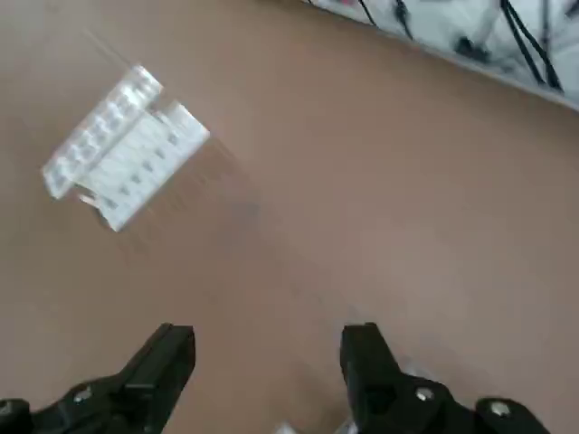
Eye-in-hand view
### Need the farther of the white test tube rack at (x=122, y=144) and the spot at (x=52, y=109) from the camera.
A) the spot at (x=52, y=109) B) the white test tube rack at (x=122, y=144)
A) the spot at (x=52, y=109)

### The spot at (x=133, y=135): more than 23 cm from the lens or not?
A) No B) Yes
B) Yes

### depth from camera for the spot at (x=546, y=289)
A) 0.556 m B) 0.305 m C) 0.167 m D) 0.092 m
B) 0.305 m

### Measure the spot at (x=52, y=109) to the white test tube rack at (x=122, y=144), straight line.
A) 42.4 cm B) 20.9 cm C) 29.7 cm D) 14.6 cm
A) 42.4 cm

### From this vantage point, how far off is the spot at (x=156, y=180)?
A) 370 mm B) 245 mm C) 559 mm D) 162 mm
C) 559 mm

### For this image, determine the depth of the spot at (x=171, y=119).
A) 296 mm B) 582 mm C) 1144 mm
B) 582 mm

